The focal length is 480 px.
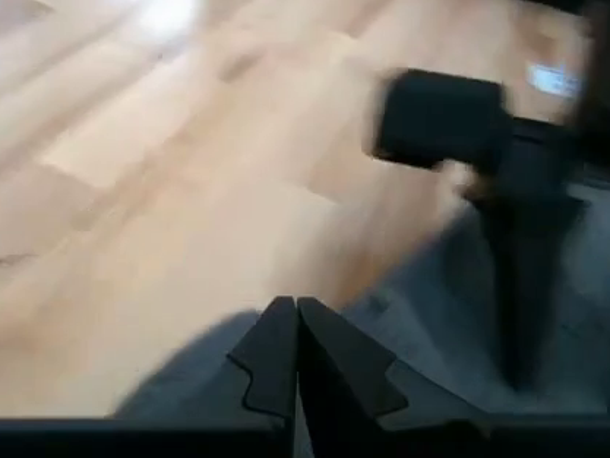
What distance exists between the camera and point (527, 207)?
0.17m

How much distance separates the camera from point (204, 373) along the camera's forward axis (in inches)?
6.43

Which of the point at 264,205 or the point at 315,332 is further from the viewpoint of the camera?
the point at 264,205

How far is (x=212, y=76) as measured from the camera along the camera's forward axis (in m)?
0.28

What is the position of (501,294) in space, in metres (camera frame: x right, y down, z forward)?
(0.074, 0.025, 0.187)

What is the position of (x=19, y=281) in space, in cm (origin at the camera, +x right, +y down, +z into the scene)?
(-10.8, 2.0, 16.9)

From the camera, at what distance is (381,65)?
0.33 meters

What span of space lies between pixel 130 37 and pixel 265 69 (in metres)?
0.09

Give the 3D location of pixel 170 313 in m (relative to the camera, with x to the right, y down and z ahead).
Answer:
(-0.051, 0.032, 0.175)

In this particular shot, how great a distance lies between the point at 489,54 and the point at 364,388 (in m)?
0.35

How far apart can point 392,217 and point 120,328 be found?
134 mm

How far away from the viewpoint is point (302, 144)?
0.838ft

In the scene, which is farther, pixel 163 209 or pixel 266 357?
pixel 163 209

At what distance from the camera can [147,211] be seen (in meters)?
0.20

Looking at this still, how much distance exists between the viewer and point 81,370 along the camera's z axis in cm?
15.4

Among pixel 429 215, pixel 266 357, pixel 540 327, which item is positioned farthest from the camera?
pixel 429 215

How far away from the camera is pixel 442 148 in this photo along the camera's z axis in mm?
163

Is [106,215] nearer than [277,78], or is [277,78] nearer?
[106,215]

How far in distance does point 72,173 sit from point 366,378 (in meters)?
0.19

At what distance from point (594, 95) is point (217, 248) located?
0.15 m

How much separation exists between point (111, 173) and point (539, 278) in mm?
182

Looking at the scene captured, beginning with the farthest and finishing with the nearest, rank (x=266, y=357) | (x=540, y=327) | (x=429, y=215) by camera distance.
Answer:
(x=429, y=215), (x=540, y=327), (x=266, y=357)

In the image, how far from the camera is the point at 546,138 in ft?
0.56
